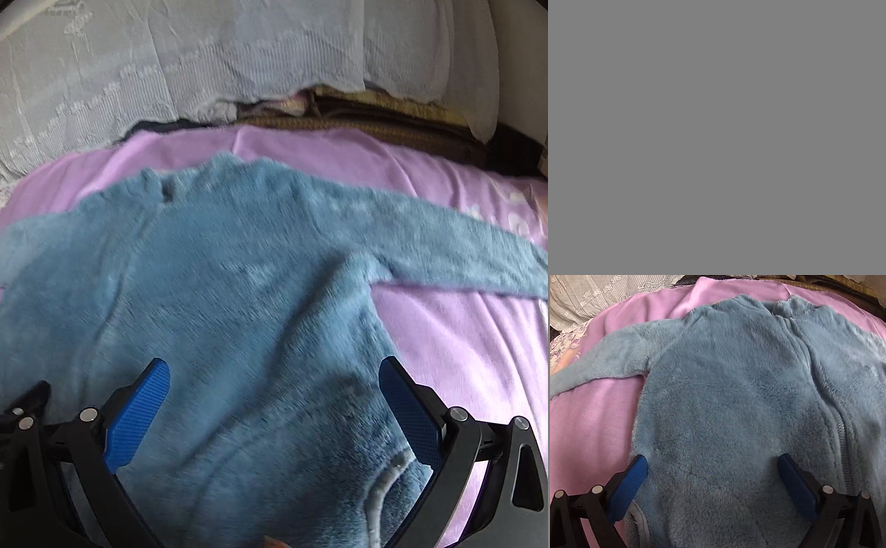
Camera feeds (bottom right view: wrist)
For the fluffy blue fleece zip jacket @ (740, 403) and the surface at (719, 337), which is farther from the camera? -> surface at (719, 337)
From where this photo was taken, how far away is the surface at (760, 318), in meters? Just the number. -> 0.197
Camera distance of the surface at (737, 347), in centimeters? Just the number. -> 16.7
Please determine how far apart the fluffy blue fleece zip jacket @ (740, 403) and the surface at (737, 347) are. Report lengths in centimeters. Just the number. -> 7.9
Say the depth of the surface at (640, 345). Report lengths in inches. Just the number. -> 7.5
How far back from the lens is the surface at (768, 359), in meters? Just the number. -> 0.151
